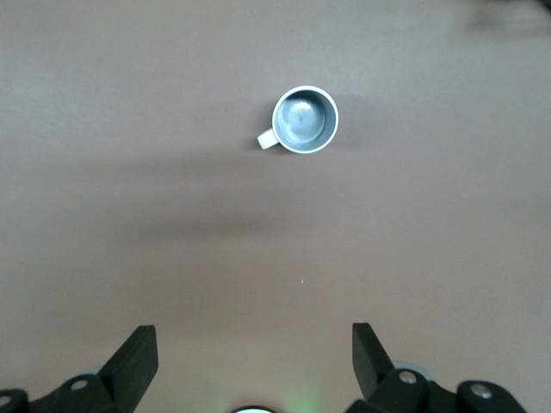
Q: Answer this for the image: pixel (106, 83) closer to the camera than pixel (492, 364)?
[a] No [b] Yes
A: [b] Yes
